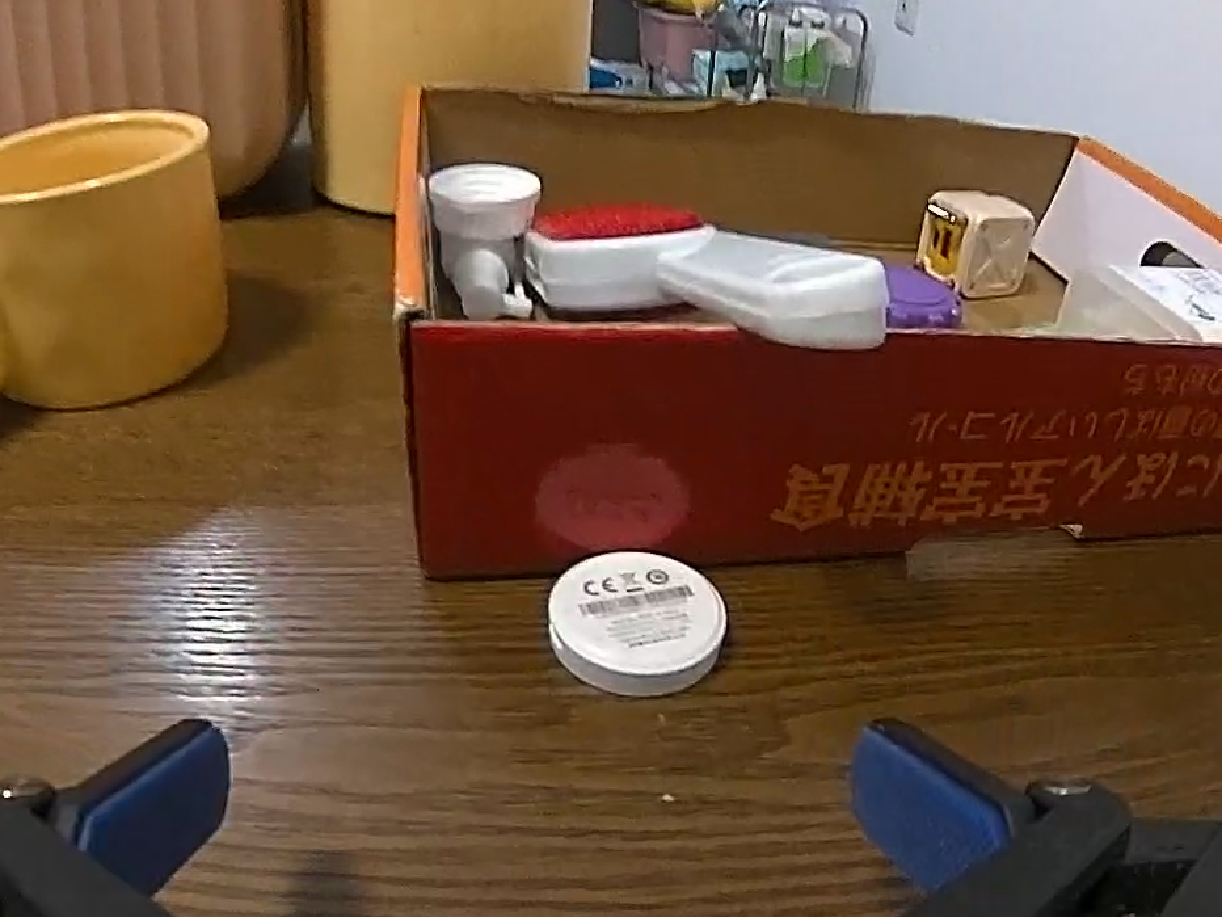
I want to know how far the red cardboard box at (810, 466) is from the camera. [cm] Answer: 23.2 centimeters
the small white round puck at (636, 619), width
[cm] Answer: 4.1 centimeters
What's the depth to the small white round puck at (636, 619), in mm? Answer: 221 millimeters
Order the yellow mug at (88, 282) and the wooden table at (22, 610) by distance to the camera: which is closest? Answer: The wooden table
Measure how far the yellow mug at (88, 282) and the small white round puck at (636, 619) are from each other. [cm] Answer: 19.8 centimeters
